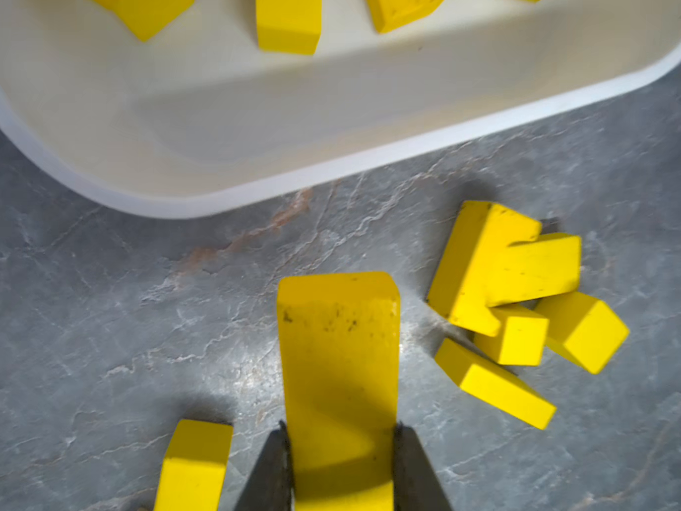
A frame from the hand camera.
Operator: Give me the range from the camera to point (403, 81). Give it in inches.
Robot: 6.6
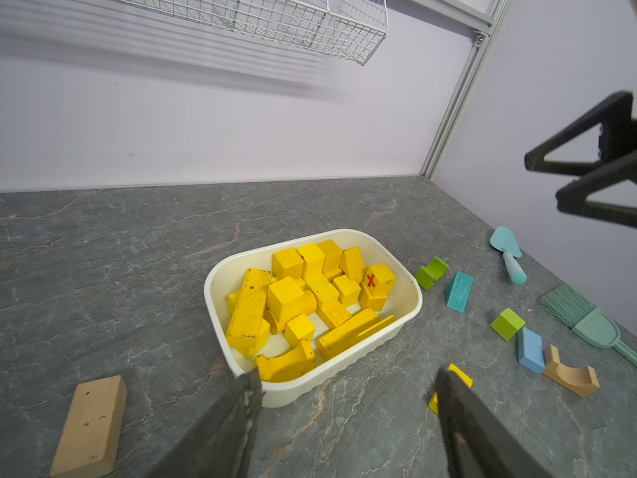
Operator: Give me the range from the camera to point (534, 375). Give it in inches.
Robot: 13.8
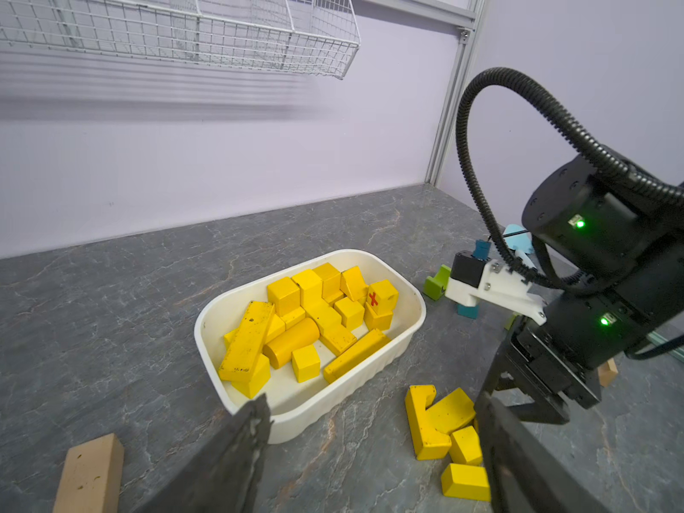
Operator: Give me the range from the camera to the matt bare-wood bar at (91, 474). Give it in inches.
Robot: 9.3
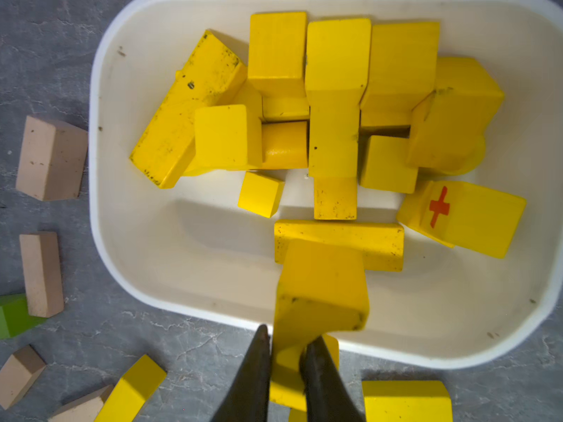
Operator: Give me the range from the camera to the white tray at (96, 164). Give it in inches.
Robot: 5.5
